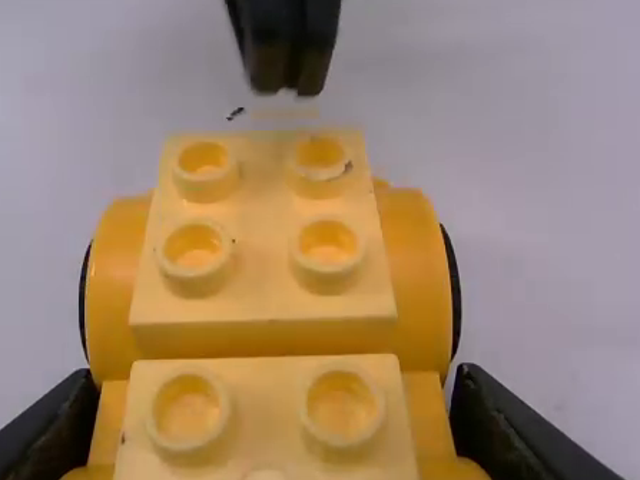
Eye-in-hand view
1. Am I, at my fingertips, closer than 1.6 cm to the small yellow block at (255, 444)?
No.
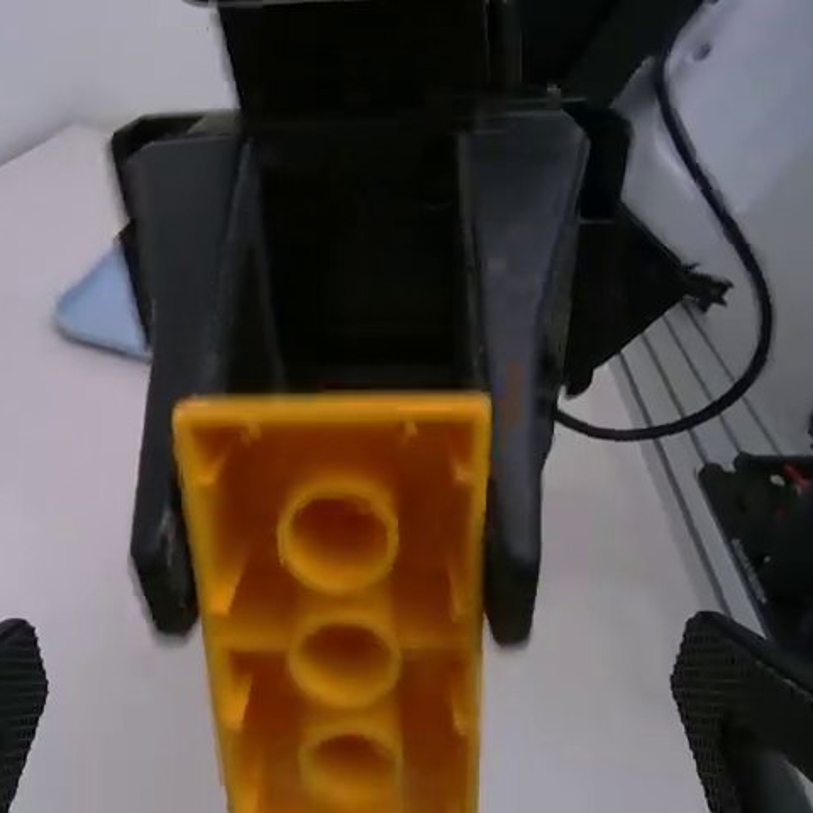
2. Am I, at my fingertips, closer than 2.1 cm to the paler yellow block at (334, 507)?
No.
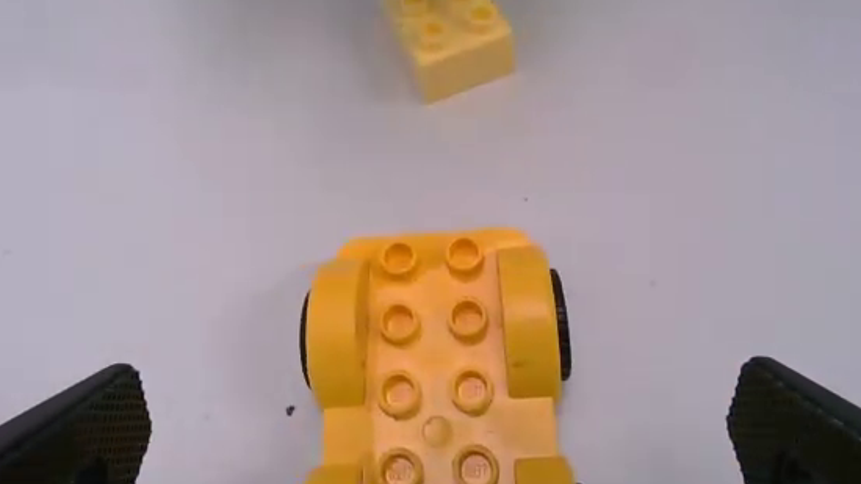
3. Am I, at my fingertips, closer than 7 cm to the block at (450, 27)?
No.
